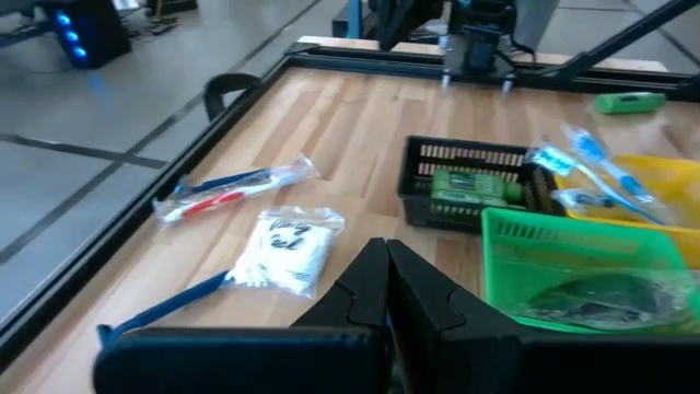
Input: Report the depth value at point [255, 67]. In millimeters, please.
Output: 2924 millimeters from the camera.
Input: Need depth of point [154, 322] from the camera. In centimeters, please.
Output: It's 30.3 centimeters away.
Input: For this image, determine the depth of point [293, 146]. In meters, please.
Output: Depth: 0.507 meters.
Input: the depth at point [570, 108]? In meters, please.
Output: Approximately 0.581 meters.
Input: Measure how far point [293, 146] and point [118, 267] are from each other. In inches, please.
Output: 10.2 inches
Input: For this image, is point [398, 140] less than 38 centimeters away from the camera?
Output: No
